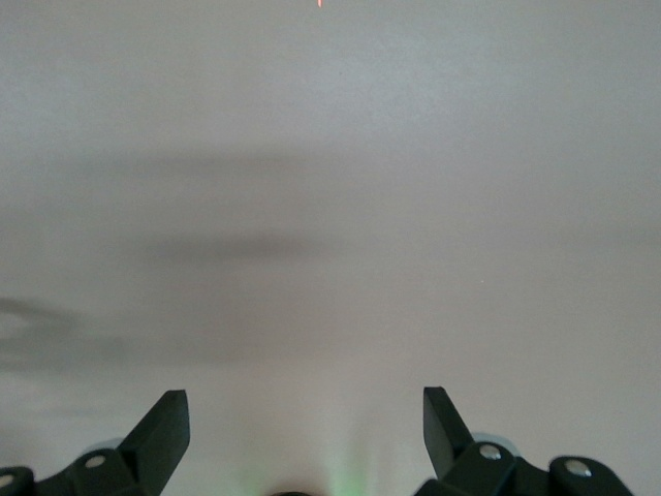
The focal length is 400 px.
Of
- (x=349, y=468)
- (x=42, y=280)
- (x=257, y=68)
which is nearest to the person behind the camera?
(x=257, y=68)

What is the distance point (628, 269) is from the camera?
21.91 inches

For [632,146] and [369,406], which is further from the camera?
[369,406]

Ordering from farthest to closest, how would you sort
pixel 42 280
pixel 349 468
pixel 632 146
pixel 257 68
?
pixel 349 468 > pixel 42 280 > pixel 632 146 > pixel 257 68

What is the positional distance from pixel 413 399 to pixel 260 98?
0.487 metres

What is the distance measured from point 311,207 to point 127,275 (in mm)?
271

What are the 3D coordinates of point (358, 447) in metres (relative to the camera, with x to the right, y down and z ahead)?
(0.042, 0.324, 0.650)

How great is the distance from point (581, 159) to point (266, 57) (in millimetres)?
413

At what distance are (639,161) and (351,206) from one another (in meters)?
0.375

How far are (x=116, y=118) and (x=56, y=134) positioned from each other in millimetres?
79

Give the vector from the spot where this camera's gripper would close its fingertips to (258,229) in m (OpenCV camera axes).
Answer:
(-0.088, -0.086, 0.366)

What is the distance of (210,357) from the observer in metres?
0.590

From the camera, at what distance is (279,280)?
1.816ft

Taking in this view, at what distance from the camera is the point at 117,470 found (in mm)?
100

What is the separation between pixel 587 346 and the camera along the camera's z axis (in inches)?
23.43

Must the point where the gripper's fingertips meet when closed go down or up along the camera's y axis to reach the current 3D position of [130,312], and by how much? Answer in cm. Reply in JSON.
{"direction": "down", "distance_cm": 3.0}

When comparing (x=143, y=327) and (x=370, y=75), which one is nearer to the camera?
(x=370, y=75)

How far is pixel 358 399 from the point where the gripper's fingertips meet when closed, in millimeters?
490

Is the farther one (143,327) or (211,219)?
(143,327)

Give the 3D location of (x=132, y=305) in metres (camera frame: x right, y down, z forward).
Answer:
(-0.283, 0.079, 0.561)

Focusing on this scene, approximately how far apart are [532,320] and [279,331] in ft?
1.210

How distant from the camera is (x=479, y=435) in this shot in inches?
25.43

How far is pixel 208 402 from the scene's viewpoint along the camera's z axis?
616mm

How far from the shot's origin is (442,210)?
20.70 inches

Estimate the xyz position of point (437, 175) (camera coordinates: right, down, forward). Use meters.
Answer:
(0.133, -0.095, 0.511)

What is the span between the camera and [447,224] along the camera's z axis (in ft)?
1.746

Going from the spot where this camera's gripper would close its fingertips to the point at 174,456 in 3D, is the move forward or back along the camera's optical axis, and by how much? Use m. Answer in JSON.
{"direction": "back", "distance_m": 0.027}
